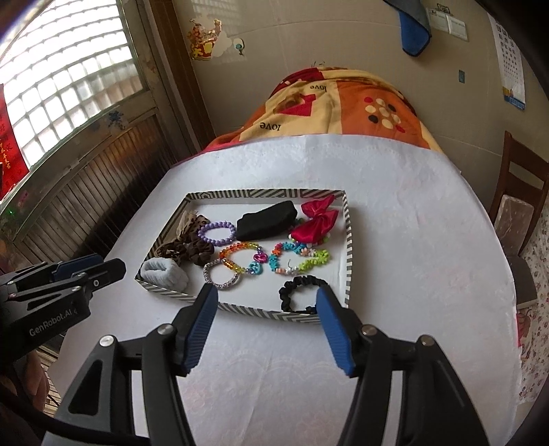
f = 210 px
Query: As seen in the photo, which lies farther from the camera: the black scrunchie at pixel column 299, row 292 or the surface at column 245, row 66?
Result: The farther one is the surface at column 245, row 66.
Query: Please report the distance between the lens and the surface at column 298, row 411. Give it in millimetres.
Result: It's roughly 173 mm from the lens.
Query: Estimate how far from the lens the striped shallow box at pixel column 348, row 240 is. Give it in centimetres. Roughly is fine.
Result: It's roughly 29 cm from the lens.
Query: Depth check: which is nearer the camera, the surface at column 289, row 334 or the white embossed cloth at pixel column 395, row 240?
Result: The surface at column 289, row 334 sits closer.
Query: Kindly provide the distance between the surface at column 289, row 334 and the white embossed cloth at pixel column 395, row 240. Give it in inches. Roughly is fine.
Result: Looks like 9 in.
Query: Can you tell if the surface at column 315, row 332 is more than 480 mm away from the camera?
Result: no
